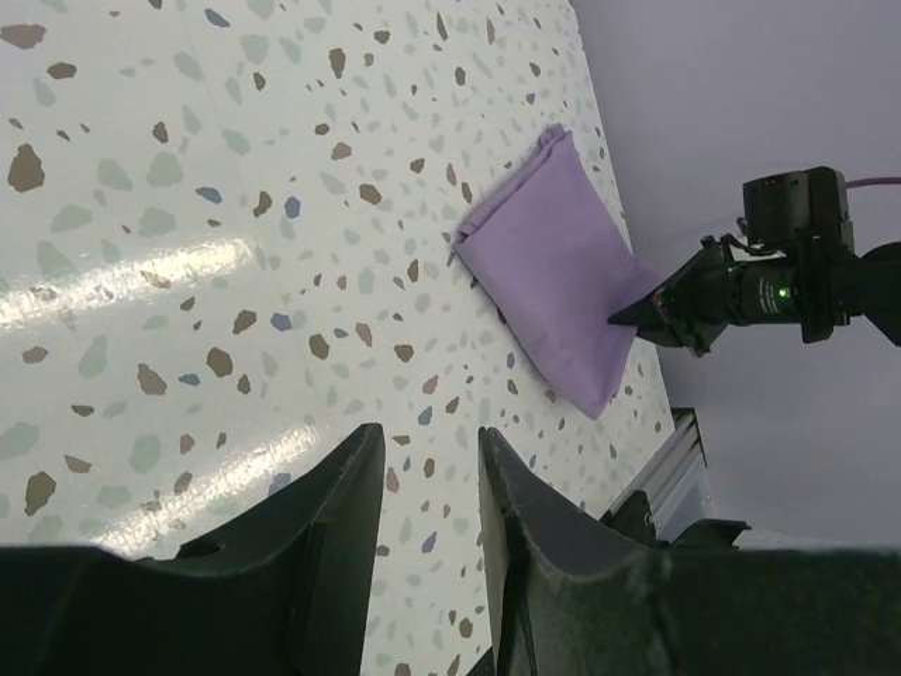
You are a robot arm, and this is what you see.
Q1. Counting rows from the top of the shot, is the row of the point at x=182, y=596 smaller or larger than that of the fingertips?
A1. Larger

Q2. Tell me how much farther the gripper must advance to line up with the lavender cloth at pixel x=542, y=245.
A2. ~360 millimetres

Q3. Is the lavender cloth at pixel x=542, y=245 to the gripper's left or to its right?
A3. Right

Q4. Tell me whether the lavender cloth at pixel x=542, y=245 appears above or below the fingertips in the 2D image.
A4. Above

